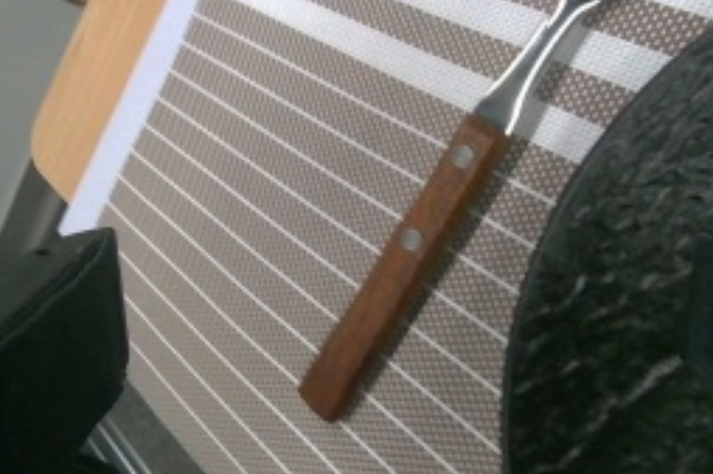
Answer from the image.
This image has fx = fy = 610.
What is the length of the reddish wooden handle at (461, 175) at its widest or tallest, whichever is longer (centimetres)? Digits only.
9.8
depth of the reddish wooden handle at (461, 175)
(Unit: centimetres) Digits only.
16.3
Is the width of the reddish wooden handle at (461, 175) above 3 cm?
No
